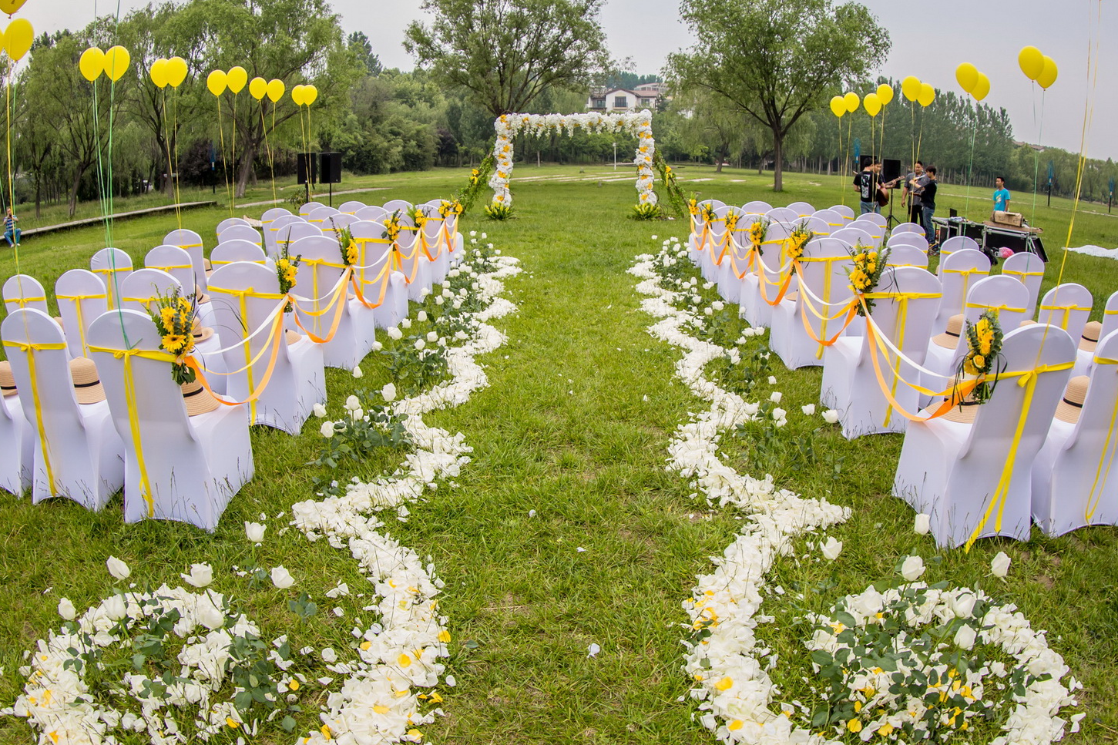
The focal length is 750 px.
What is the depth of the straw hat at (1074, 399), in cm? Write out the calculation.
Endpoints: (1081, 375), (1066, 422)
True size ≈ 31.0 cm
Size in the image = √((1081 - 1066)² + (422 - 375)²) = 49 px
Depth = focal length × true size / size in the image = 750 × 31.0 / 49 = 474.5 cm
